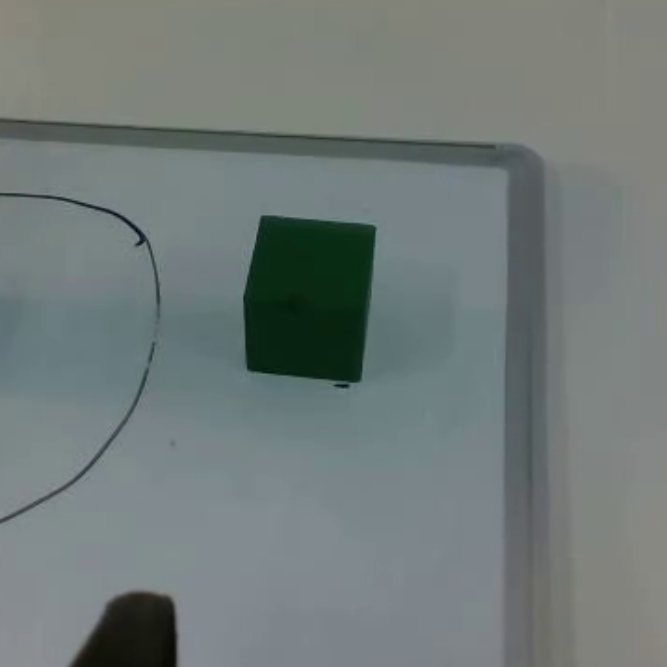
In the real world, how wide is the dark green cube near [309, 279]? Just about 4.9cm.
